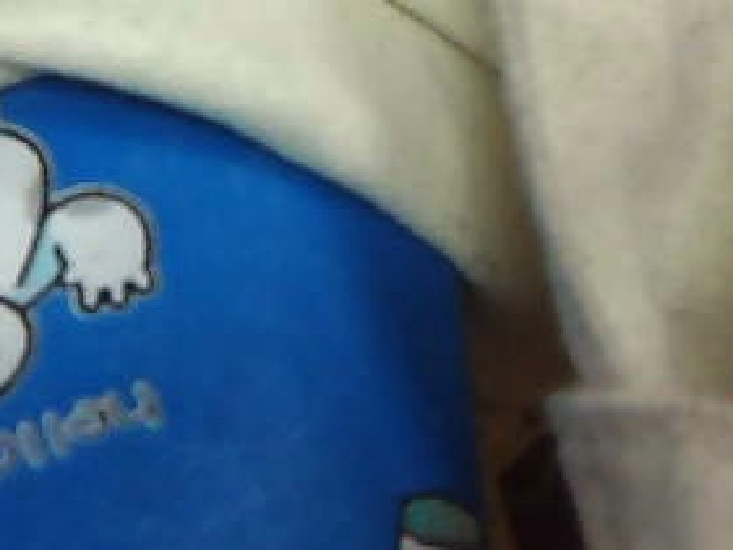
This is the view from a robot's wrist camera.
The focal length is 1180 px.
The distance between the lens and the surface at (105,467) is 9.7 cm.
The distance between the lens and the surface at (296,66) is 11.4 cm.
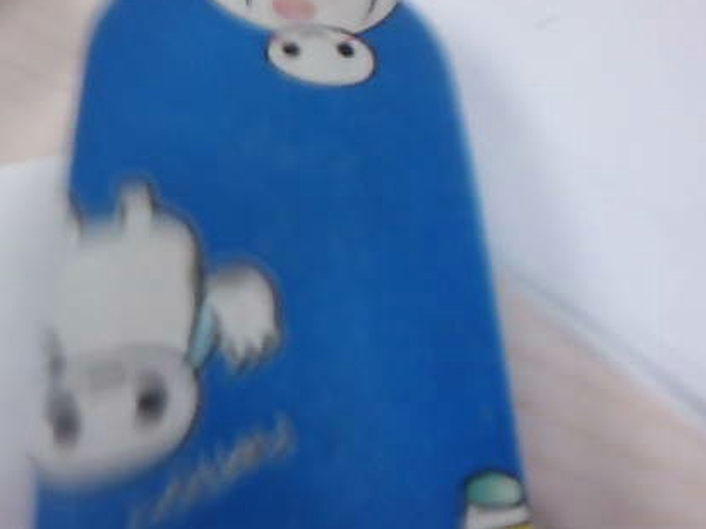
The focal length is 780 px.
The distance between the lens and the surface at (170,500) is 8.4 cm.
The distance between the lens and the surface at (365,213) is 10.4 cm.
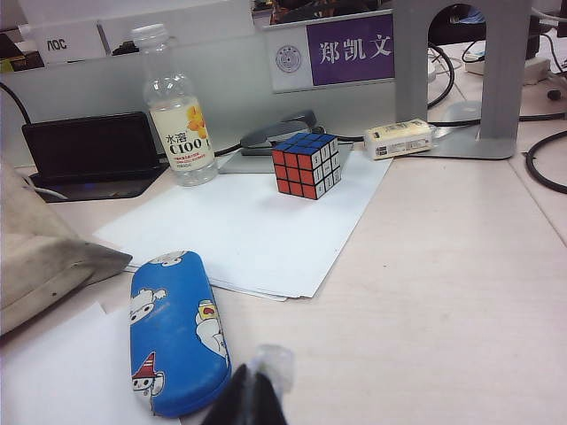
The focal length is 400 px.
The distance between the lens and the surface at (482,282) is 31.3 cm.
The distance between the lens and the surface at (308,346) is 28.6 cm.
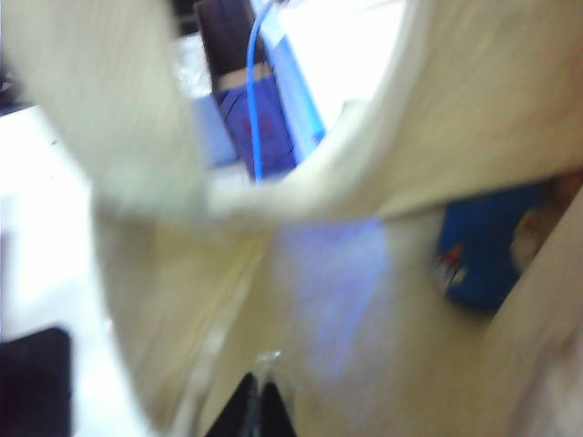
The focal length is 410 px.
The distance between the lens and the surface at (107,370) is 30.5 cm.
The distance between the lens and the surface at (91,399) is 29.6 cm.
